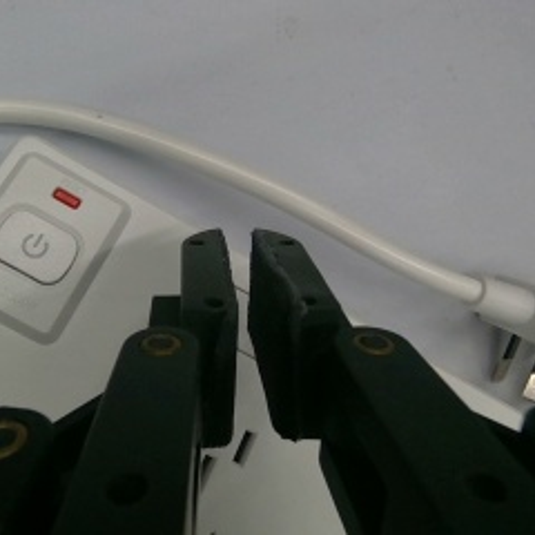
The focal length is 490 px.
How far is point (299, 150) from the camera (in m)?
0.16
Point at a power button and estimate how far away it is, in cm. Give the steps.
Position in the image: (36, 248)
Edge pixels: (22, 270), (48, 221)
Apparent span = √((48 - 22)² + (270 - 221)²) = 55 px
Physical span ≈ 1.3 cm
Depth = focal length · physical span / apparent span = 490 · 1.3 / 55 = 11.6 cm
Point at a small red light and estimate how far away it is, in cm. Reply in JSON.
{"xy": [67, 199], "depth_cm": 11.5}
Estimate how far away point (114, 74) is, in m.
0.15
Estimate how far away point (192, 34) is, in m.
0.16
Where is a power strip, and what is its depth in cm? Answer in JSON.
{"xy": [18, 313], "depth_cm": 10.6}
